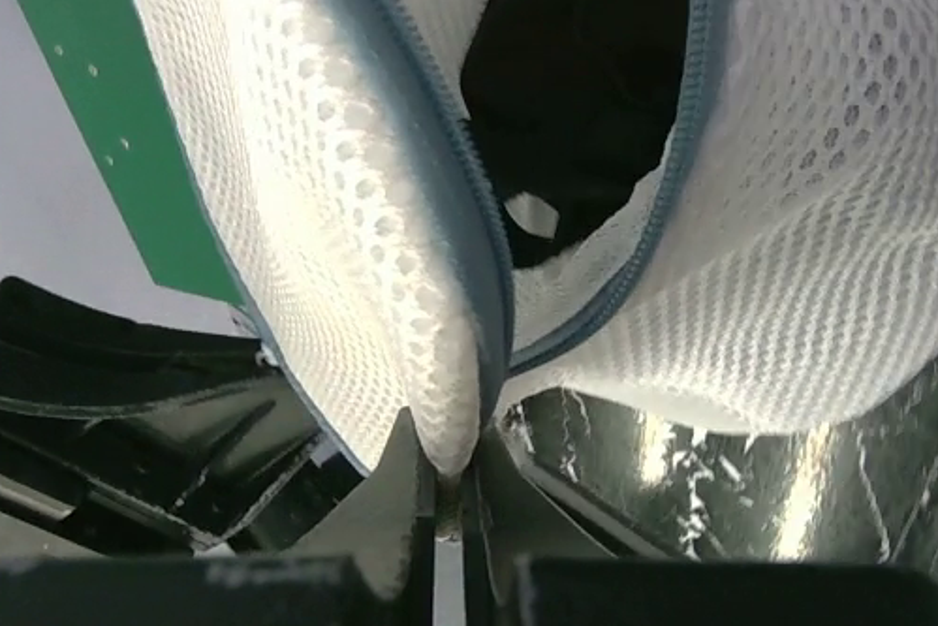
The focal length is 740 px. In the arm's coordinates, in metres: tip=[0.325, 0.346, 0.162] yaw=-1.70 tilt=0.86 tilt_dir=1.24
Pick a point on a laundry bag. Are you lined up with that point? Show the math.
Laundry bag: at (818, 226)
Spot straight below the gripper: (821, 171)
Error right in the picture: about 0.032 m
Error up in the picture: about 0.031 m (measured parallel to the ground, though from here the point appears below the landing spot)
Picture right, in the arm's axes = (cos(yaw), sin(yaw)) = (cos(-1.70), sin(-1.70)) = (-0.129, -0.992)
Picture up, in the arm's axes = (-sin(yaw), cos(yaw)) = (0.992, -0.129)
Move = error right * picture right + error up * picture up = 0.032 * (-0.129, -0.992) + 0.031 * (0.992, -0.129) = (0.027, -0.036) m
Target = tip + move = (0.325, 0.346) + (0.027, -0.036) = (0.352, 0.310) m
Length of the move = sqrt(0.027^2 + (-0.036)^2) = 0.045 m
Lined up (within 0.02 m)? 0.045 >= 0.02, so no
